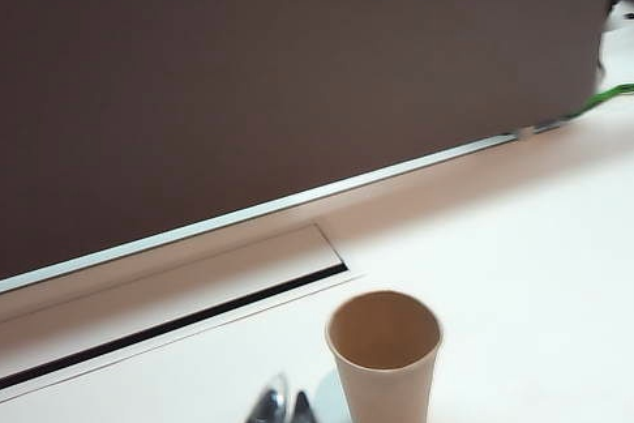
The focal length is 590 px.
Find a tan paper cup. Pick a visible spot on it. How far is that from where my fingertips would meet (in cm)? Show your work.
Where the fingertips would meet: pixel (283, 415), depth ~ 9.5 cm
Tan paper cup: pixel (384, 333), depth ~ 42.6 cm
Ahead = object depth - fingertip depth = 42.6 - 9.5 = 33.1 cm
Right of the fingertips ~ 4.0 cm
Down from the fingertips ~ 7.4 cm
Total distance = sqrt(ahead**2 + right**2 + down**2) = sqrt(33.1**2 + 4.0**2 + 7.4**2) = 34.2 cm
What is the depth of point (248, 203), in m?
0.655
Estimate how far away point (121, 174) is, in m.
0.580
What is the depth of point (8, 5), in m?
0.476
